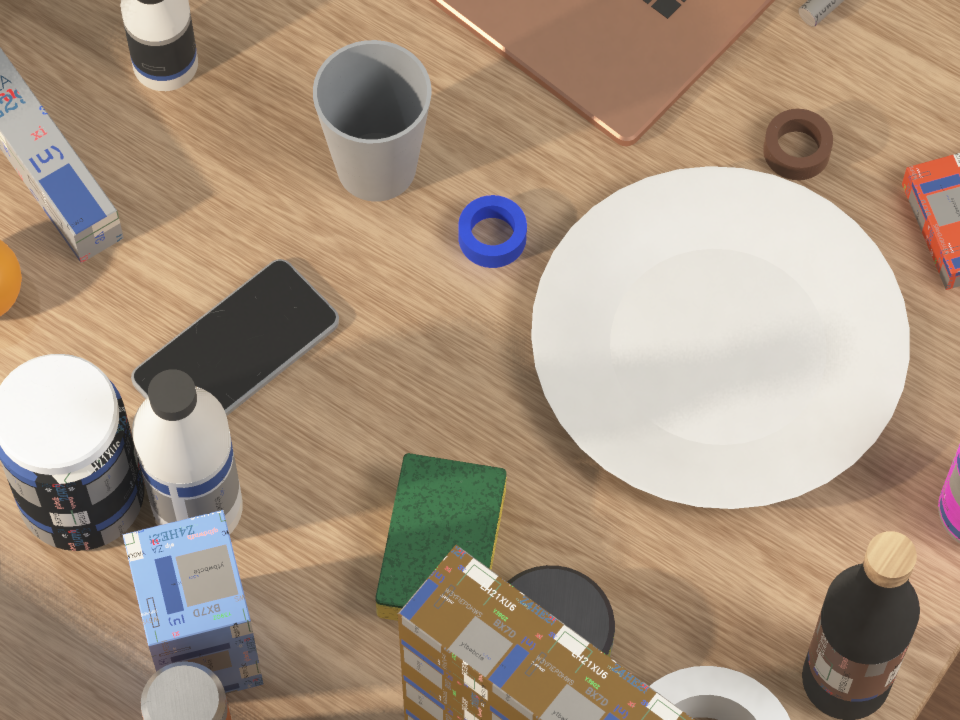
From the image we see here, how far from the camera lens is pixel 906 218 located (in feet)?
6.904

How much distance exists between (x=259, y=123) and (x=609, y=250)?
10.93 inches

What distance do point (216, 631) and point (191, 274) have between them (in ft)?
1.113

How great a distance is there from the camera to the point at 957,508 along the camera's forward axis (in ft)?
6.417

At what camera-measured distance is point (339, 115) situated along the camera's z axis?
2.087 m

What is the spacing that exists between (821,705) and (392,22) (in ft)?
2.001

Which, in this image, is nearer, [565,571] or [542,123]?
[565,571]

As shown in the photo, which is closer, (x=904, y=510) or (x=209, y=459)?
(x=209, y=459)

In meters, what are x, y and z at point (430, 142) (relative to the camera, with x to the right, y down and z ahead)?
(-0.036, -0.159, 2.129)

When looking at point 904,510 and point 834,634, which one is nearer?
point 834,634

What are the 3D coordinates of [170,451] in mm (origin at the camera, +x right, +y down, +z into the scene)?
(-198, 59, 1862)

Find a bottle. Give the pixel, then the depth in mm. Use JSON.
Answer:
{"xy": [186, 452], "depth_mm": 1863}

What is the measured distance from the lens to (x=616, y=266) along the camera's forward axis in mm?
2077

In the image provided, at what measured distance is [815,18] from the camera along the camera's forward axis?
84.93 inches

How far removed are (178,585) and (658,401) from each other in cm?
38.7

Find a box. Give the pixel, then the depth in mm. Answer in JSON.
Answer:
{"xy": [194, 598], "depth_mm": 1844}

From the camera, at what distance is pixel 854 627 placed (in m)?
1.810

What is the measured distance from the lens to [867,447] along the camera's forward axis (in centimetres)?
200.2

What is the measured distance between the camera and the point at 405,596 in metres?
1.946
